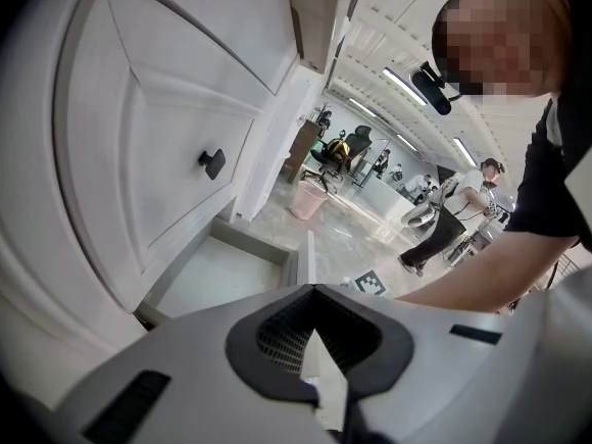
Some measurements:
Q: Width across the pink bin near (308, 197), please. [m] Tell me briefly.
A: Best guess: 0.219m.
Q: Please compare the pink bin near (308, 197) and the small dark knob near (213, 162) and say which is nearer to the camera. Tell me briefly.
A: The small dark knob sits closer.
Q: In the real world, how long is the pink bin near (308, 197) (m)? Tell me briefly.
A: Roughly 0.337m at its longest.
